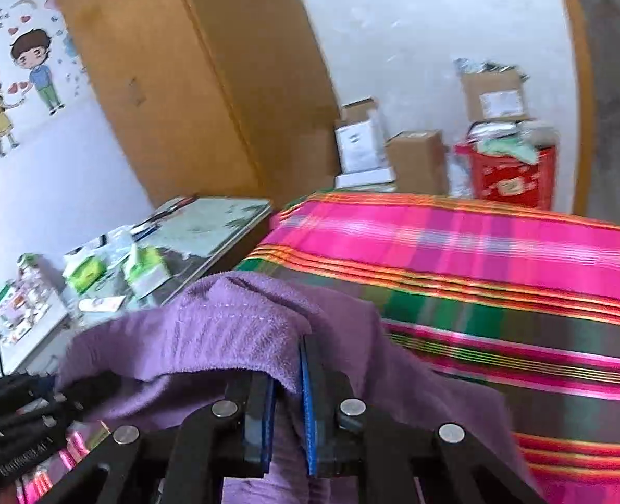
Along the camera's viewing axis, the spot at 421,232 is 364 millimeters out.
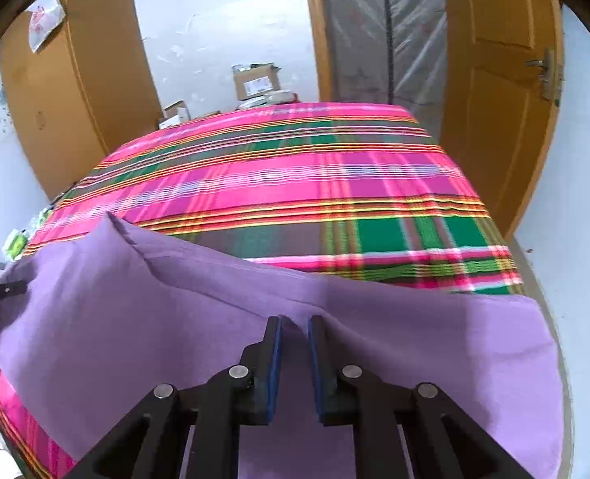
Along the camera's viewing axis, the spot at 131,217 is 259 millimeters out.
